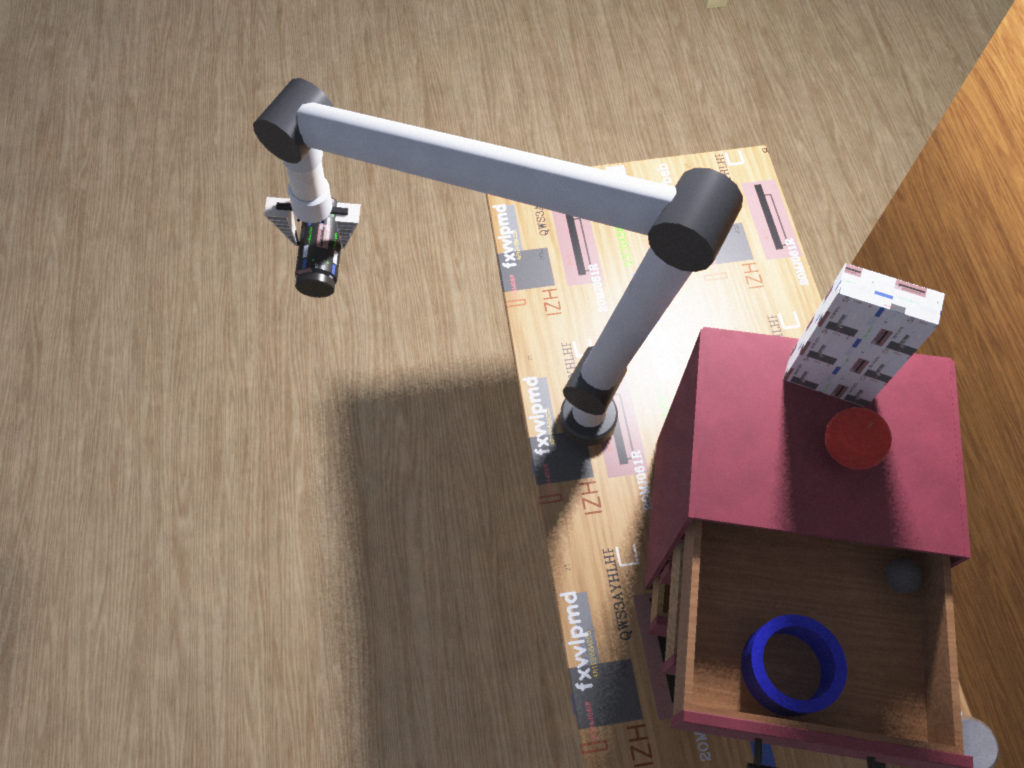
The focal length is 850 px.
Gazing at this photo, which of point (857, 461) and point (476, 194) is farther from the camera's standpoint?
point (476, 194)

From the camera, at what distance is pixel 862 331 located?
34.43 inches

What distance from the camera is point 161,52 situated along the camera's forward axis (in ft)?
9.308

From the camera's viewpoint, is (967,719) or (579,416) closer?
(967,719)

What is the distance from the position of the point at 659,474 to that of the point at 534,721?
922 mm

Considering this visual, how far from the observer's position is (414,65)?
2.805 meters

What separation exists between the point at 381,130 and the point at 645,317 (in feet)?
1.217

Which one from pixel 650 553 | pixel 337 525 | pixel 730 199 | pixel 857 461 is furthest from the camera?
pixel 337 525

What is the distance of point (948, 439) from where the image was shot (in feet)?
3.203

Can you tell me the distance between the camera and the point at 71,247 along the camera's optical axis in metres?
2.496

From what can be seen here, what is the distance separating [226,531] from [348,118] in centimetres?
141.0

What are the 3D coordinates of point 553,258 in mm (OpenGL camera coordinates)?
(74, 223, -1518)

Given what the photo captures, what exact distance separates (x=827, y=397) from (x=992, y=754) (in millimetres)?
494

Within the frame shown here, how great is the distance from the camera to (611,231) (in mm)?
1543

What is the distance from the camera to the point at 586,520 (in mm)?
1308

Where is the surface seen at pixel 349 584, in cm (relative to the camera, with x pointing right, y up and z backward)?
(-39.2, -48.4, -206.1)

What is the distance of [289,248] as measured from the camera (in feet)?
8.170
